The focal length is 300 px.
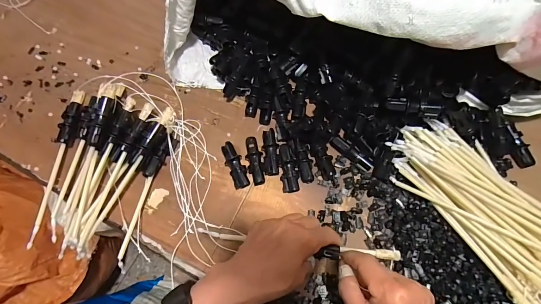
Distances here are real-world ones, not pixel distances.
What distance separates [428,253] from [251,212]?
231mm

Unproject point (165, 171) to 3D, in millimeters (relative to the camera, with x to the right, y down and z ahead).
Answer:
(-149, 27, 430)

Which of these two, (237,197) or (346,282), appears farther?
(237,197)

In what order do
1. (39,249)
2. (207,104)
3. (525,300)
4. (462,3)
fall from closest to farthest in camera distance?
(462,3)
(525,300)
(207,104)
(39,249)

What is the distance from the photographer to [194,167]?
428 mm

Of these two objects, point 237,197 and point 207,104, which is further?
point 207,104

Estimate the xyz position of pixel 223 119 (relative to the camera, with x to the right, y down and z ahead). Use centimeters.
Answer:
(-7.2, -4.9, 45.8)

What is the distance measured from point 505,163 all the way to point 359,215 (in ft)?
0.726

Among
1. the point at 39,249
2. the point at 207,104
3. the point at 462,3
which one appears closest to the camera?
the point at 462,3

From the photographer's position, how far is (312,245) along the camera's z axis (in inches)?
11.79

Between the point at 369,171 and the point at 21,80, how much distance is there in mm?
552

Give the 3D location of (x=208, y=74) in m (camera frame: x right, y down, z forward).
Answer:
(-0.098, -0.123, 0.478)

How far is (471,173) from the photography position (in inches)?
14.95

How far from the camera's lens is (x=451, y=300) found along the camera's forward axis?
35.4 centimetres

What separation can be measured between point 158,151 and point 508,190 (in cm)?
45.2

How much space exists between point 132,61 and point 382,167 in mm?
417

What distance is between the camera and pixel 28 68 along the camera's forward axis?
0.478 m

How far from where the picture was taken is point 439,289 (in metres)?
0.360

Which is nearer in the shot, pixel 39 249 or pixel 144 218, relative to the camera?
pixel 144 218

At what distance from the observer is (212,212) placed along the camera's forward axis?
0.409 metres

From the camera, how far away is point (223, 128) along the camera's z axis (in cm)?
45.2

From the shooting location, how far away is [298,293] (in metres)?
0.378

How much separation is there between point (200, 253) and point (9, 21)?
510 mm
